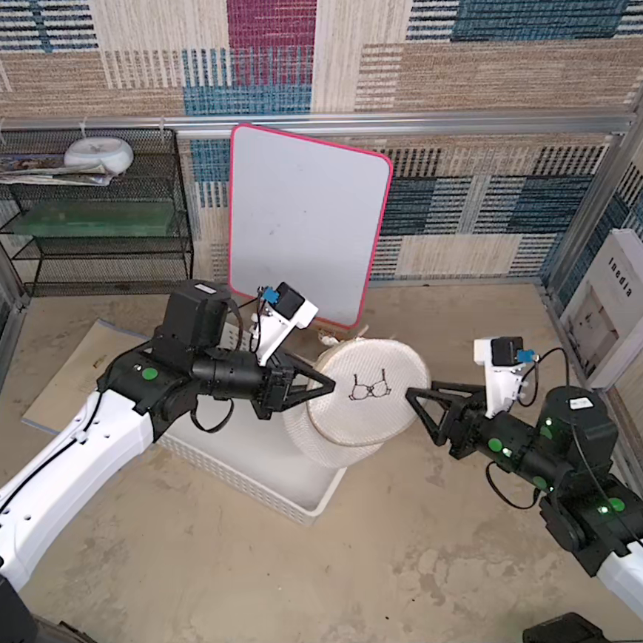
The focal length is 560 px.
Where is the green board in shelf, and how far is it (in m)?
(38, 219), 1.005 m
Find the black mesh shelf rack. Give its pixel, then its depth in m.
(78, 217), 1.014 m
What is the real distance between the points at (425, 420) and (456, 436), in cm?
4.7
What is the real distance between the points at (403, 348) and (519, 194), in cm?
60.2
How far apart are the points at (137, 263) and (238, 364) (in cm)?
65.9
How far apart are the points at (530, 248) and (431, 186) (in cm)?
29.8
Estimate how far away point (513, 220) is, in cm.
115.2
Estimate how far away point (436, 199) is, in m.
1.118
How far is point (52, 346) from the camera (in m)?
1.139
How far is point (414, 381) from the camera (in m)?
0.715
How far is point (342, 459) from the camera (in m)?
0.777
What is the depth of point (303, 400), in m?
0.672
